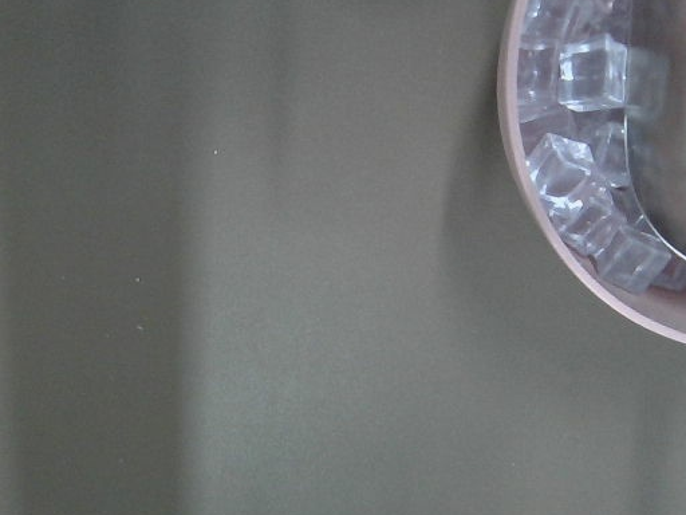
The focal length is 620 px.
Query: Pixel 82,113: more than 70cm from the lens or not? Write 1 for yes and 0 for no.
Result: 0
Query: In the actual world, pixel 279,299 is how far from pixel 397,35 in cm?
Result: approximately 14.0cm
Query: What distance separates pixel 279,299 from the camera in cm?
Result: approximately 31.4cm
Query: Could you check which is nearer to the camera, pixel 110,15 or pixel 3,500?
Result: pixel 110,15
Query: What is the true 3D distance from pixel 82,113 to pixel 110,15 in cm?
Result: approximately 4.7cm
Query: Give me the depth of pixel 397,35. In cm, please.
Result: approximately 29.0cm
Query: Estimate how far from the lens pixel 31,83 is. In cm, please.
Result: approximately 28.7cm
Query: Using depth, how far is pixel 287,63 from pixel 3,500 in cm?
Result: approximately 27.5cm
